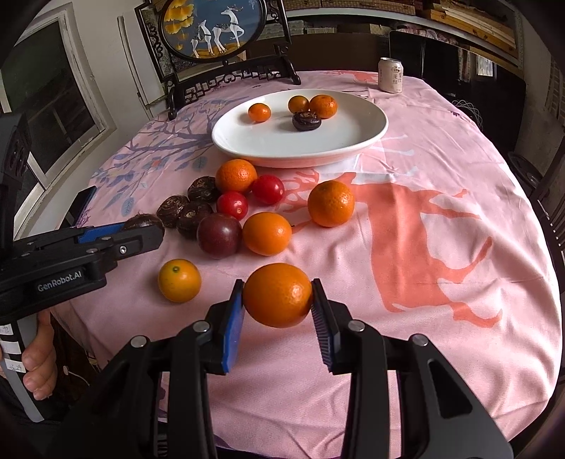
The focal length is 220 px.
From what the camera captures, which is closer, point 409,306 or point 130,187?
point 409,306

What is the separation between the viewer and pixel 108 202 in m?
0.293

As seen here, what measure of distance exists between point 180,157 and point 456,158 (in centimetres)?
42.9

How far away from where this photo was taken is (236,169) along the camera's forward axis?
20.7 cm

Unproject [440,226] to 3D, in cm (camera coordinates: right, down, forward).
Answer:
(14.9, -0.4, 16.2)

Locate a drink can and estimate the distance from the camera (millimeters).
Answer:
(390,75), 366 millimeters

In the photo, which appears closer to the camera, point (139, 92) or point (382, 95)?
point (382, 95)

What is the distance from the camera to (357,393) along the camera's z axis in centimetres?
4.6

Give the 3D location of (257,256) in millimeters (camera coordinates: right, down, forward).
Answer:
(-19, 21, 183)

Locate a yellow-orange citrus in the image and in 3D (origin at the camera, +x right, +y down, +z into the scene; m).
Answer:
[179, 279], at (-0.075, 0.037, 0.147)

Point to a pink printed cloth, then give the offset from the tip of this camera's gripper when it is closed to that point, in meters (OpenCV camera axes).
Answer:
(441, 219), offset (0.152, -0.047, 0.036)

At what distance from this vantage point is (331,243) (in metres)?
0.178

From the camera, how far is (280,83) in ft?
1.692

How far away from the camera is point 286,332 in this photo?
13.6cm

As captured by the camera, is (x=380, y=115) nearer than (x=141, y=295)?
No

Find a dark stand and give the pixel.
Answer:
(211, 28)

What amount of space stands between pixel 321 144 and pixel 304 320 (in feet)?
0.713

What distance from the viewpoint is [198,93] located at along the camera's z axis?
537 millimetres

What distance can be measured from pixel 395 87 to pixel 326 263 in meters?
0.499

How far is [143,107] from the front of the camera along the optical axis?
44.72 inches

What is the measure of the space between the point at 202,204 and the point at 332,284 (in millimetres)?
146
